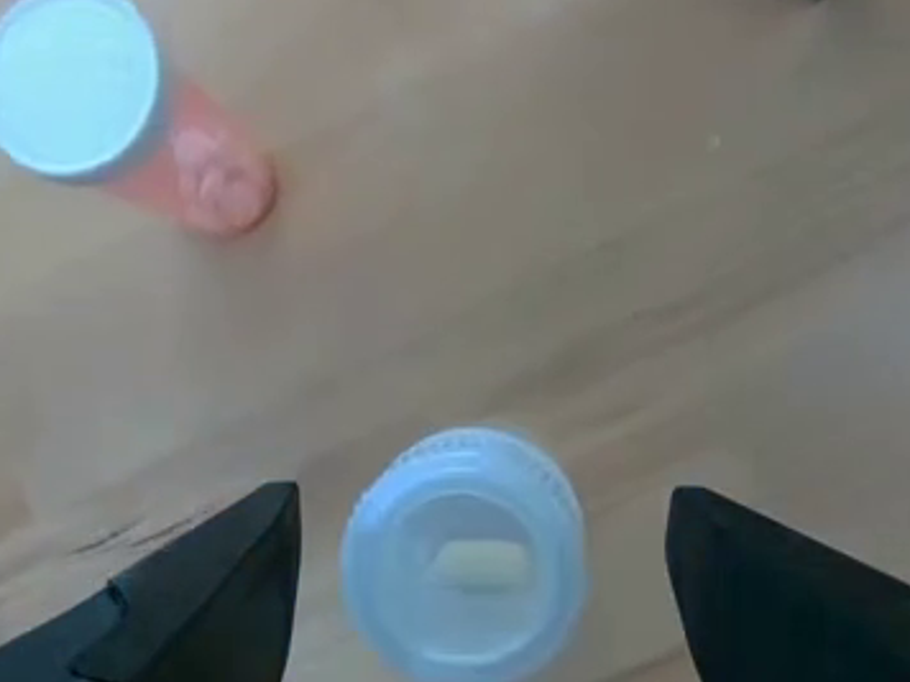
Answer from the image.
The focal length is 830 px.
> Measure the width of the cap at (70, 67) from the image.
Something like 27 mm.
> What distance separates the cap at (70, 67) from the camera?
115 mm or so.
> Using depth, how far is the cap at (70, 67) from the pink medicine bottle at (108, 123)?
roughly 10 mm
